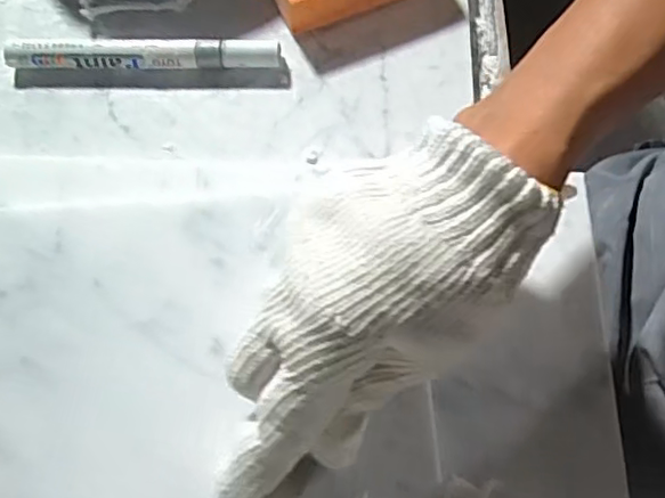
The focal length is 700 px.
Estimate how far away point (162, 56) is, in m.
0.368
